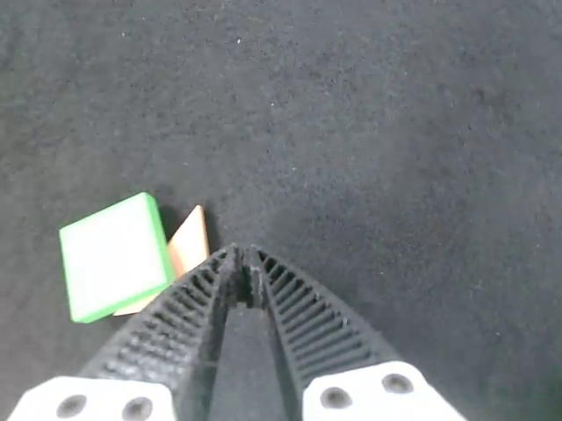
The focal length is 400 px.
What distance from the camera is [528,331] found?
0.14 m

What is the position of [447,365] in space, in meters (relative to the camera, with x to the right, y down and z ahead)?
(0.060, 0.056, 0.140)

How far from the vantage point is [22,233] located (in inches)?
5.96

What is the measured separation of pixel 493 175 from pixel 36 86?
7.22 inches

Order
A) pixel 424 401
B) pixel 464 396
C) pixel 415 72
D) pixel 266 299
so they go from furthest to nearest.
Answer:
pixel 415 72
pixel 464 396
pixel 266 299
pixel 424 401

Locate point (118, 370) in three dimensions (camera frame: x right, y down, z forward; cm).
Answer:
(-3.1, 3.3, 7.9)

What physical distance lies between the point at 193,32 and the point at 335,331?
134 mm

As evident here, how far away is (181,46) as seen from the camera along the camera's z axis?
6.46 inches

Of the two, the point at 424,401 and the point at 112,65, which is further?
the point at 112,65

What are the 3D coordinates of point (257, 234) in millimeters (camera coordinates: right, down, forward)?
(-7, 11, 150)

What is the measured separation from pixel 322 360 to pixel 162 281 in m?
0.07

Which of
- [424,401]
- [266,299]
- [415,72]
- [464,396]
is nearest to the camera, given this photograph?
[424,401]

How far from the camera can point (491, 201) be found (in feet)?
0.49

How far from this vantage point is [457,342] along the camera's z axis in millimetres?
142

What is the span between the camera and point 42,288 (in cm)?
14.8

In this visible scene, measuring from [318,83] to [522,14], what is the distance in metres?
0.09

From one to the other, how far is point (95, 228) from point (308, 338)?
90 millimetres

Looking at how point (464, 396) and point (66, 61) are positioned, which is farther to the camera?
point (66, 61)

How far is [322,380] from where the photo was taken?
7.5 centimetres

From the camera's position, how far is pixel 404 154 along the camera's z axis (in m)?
0.15

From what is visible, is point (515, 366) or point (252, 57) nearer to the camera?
point (515, 366)

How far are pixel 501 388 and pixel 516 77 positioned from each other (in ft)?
0.39

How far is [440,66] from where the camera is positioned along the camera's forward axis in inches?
6.33
